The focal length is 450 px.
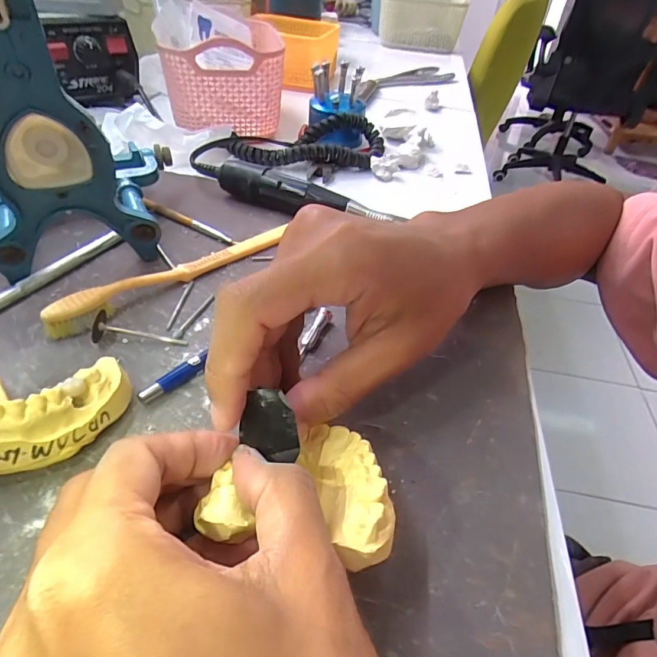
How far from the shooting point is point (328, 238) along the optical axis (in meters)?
0.154

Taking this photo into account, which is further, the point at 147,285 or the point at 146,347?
the point at 147,285

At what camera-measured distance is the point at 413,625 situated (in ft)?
0.497

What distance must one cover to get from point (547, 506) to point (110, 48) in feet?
1.944

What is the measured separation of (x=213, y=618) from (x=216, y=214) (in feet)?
1.004

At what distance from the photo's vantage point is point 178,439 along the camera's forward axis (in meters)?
0.147

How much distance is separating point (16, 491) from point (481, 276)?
0.222 metres

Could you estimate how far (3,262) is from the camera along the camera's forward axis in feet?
0.827

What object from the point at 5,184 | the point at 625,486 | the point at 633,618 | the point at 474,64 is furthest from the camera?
the point at 625,486

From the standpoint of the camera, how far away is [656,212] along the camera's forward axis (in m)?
0.318

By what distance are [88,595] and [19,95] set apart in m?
0.216

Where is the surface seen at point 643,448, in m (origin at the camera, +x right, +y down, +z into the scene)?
(0.919, 0.351, 1.311)

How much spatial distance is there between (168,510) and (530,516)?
14.3cm

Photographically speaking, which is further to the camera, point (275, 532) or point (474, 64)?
point (474, 64)

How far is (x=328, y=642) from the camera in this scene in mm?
98

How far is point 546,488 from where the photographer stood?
7.65 inches

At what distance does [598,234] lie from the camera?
1.059ft

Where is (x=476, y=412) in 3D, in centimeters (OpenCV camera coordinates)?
(7.3, 4.2, 22.2)

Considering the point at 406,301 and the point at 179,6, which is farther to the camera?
the point at 179,6

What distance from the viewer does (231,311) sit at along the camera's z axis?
0.462ft

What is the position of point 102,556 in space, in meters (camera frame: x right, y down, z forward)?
(-0.047, 0.048, 0.094)

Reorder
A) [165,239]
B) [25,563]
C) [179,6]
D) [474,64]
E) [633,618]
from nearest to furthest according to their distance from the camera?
[25,563], [165,239], [633,618], [179,6], [474,64]

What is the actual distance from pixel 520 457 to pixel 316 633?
0.458ft
